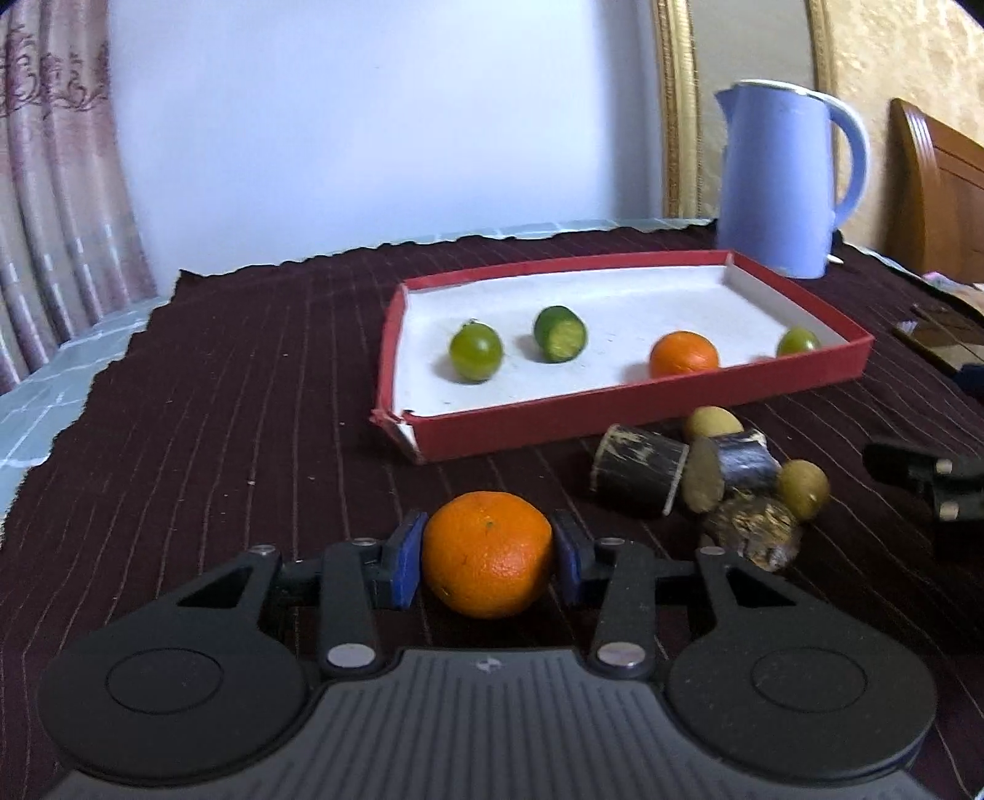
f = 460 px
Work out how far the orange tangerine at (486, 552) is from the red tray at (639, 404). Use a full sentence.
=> The real-world distance between the orange tangerine at (486, 552) and the red tray at (639, 404) is approximately 5.3 inches.
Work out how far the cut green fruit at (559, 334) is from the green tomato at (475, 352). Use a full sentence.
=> The real-world distance between the cut green fruit at (559, 334) and the green tomato at (475, 352) is approximately 2.3 inches.
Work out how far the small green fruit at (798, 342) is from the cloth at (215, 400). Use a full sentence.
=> The real-world distance between the small green fruit at (798, 342) and the cloth at (215, 400) is approximately 16.2 inches.
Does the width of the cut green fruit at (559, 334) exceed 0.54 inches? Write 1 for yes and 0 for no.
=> 1
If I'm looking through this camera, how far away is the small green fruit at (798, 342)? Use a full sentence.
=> In this image, the depth of the small green fruit at (798, 342) is roughly 9.7 inches.
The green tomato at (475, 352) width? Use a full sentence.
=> The estimated width of the green tomato at (475, 352) is 1.3 inches.
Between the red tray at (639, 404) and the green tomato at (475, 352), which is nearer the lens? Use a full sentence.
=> Comparing the green tomato at (475, 352) with the red tray at (639, 404), the nearer to the camera is the red tray.
